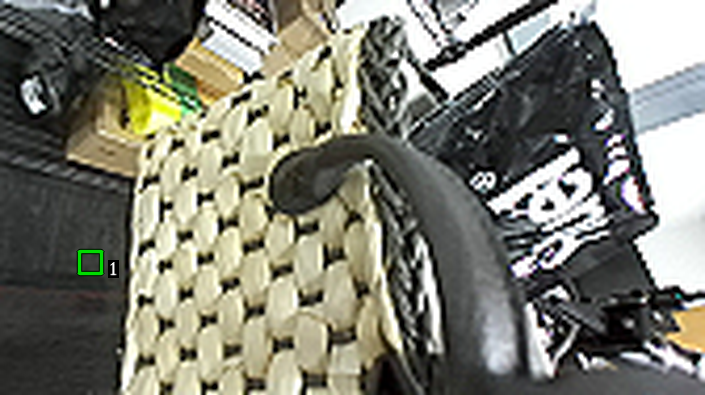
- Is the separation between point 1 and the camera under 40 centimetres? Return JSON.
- {"answer": false}
